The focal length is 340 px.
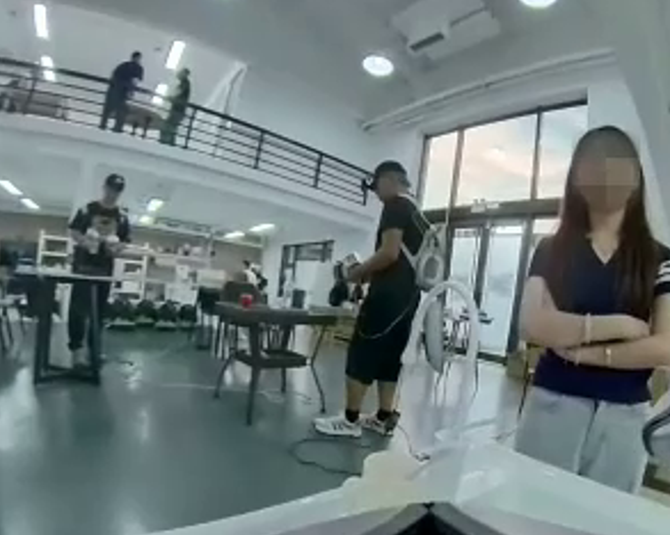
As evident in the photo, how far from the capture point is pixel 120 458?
1.333 metres

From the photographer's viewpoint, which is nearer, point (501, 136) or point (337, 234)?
point (501, 136)

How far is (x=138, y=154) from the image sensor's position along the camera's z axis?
544.5cm

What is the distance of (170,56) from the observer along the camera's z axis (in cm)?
605.6

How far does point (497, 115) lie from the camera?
578.4 cm

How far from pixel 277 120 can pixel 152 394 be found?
18.824 ft

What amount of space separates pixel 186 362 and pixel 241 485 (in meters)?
2.276

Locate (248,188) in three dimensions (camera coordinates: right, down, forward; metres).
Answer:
(-1.561, -1.417, 6.372)

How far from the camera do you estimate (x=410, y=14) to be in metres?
4.906

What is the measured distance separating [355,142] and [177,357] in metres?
5.742

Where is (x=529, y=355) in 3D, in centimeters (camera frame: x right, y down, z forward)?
(254.8, 111.9, 395.6)

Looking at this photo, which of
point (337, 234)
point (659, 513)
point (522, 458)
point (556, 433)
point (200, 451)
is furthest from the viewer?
point (337, 234)

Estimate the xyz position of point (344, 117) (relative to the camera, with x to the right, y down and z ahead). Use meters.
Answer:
(0.111, -3.168, 7.297)

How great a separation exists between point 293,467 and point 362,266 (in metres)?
1.046

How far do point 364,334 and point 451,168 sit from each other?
5.636 m

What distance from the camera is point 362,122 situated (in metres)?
7.509

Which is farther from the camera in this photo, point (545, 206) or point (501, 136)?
point (501, 136)

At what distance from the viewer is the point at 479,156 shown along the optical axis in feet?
19.953

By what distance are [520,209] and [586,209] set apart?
5.049 meters

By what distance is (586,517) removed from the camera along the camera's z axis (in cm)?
37.3

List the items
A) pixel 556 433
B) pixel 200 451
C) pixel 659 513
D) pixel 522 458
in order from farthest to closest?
pixel 200 451 > pixel 556 433 > pixel 522 458 > pixel 659 513

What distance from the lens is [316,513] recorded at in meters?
0.385
